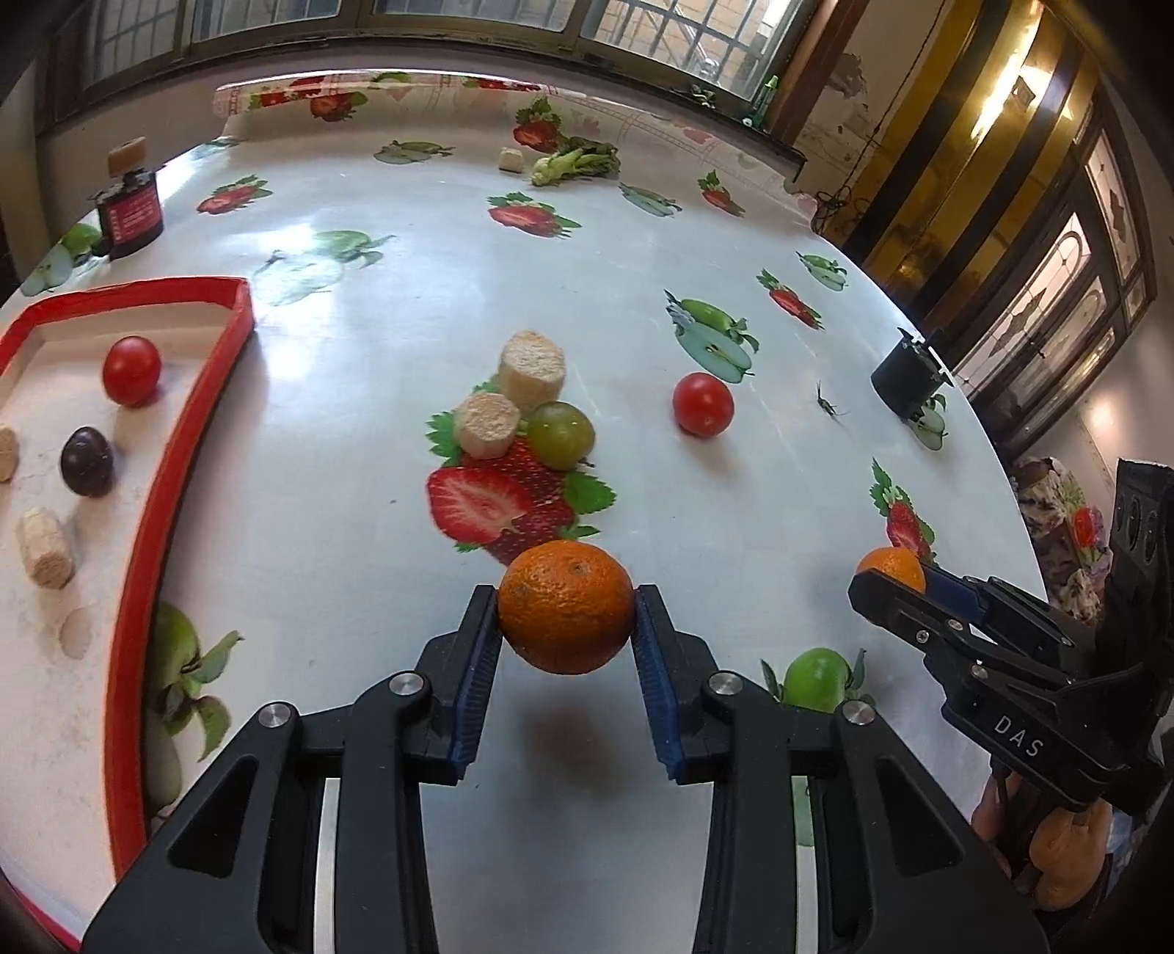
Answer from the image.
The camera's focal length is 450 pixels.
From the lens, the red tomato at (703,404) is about two hundred six millimetres away.
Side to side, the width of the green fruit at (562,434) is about twenty-seven millimetres.
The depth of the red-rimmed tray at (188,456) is one hundred twenty-four millimetres.
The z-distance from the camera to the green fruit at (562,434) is one hundred seventy-one millimetres.
